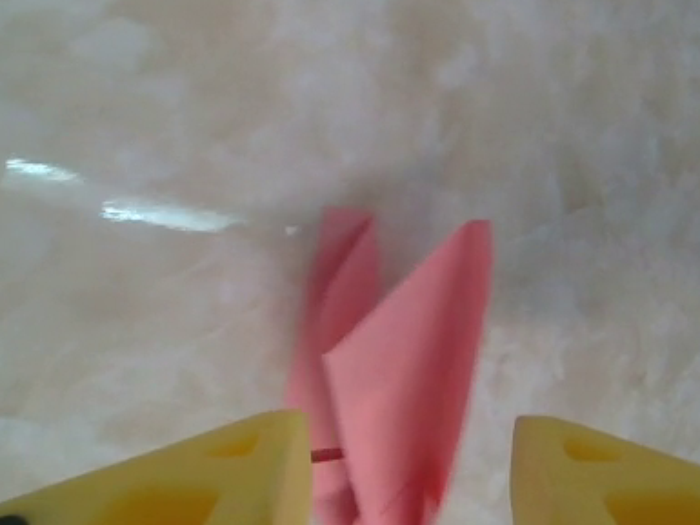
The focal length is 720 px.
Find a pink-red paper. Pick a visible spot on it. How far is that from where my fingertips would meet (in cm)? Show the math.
Where the fingertips would meet: at (412, 446), depth ~ 9.4 cm
Pink-red paper: at (384, 371), depth ~ 22.6 cm
Forward = object depth - fingertip depth = 22.6 - 9.4 = 13.2 cm
Right of the fingertips ~ -0.8 cm
Down from the fingertips ~ 2.4 cm
Total distance = sqrt(forward**2 + right**2 + down**2) = sqrt(13.2**2 + (-0.8)**2 + 2.4**2) = 13.4 cm
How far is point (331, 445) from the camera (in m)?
0.275
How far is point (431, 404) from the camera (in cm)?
24.0
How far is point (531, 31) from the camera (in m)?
0.313
